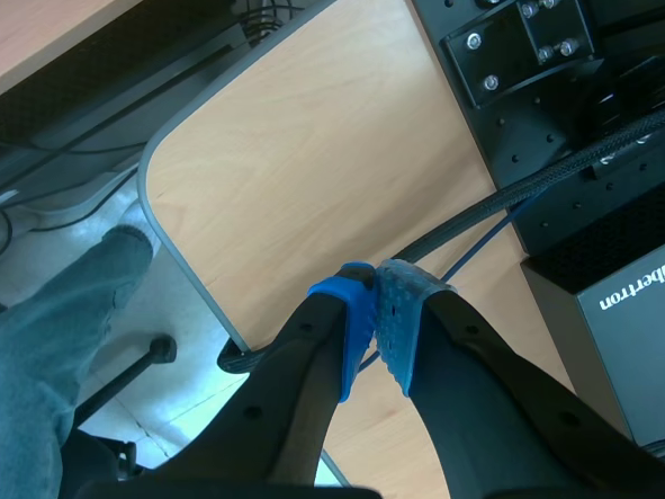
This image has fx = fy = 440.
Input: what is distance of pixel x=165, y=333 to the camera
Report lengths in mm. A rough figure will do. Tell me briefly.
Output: It's about 1108 mm away.
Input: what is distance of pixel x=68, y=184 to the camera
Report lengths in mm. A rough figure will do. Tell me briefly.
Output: It's about 838 mm away.
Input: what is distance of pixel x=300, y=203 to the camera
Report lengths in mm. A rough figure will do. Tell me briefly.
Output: It's about 341 mm away.
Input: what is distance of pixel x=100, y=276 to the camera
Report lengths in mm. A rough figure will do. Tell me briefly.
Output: It's about 828 mm away.
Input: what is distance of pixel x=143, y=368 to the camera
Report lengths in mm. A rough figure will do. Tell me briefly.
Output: It's about 1041 mm away.
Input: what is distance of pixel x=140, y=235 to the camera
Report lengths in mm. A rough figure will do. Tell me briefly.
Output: It's about 986 mm away.
